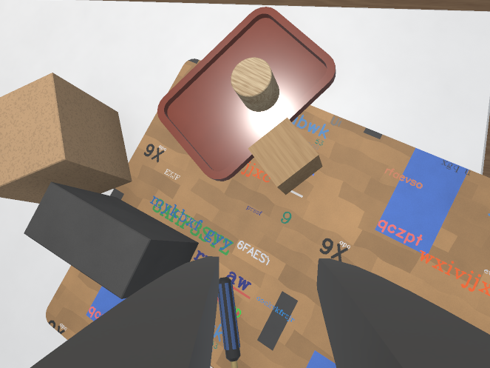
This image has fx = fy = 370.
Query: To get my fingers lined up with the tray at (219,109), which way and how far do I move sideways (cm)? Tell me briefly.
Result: Approximately 3.7 cm to the left.
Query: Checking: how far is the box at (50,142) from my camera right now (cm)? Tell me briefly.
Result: Roughly 30.7 cm from the viewpoint.
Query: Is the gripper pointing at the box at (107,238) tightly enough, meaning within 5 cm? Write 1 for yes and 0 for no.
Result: 0
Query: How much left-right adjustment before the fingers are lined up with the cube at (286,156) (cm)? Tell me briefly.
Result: For the cube at (286,156): 2.5 cm to the right.
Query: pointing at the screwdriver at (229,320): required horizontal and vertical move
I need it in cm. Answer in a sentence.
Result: Correction is 2.4 cm to the left and 12.6 cm down.
